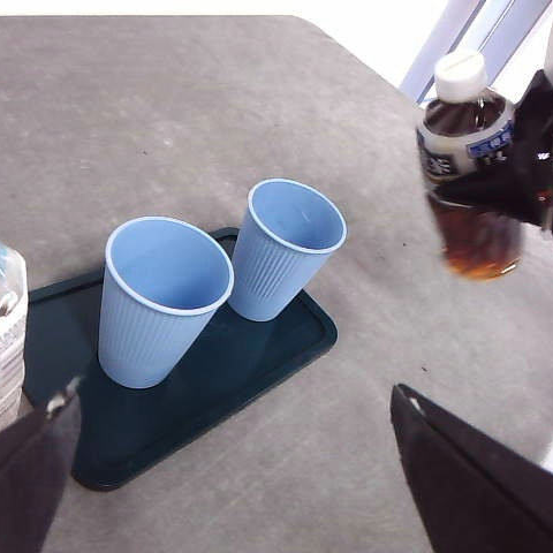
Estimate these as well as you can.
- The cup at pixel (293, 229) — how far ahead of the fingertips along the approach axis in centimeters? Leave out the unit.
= 34.3
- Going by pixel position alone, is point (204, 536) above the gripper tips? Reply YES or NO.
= NO.
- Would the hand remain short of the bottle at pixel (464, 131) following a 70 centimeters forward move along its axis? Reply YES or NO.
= NO.
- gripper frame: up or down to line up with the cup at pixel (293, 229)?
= down
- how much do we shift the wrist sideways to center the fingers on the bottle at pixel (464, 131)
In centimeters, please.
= right 16.8
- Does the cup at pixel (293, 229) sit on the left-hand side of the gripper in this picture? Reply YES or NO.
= NO.
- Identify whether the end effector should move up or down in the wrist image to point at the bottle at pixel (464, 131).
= up
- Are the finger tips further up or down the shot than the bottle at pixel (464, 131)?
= Down.
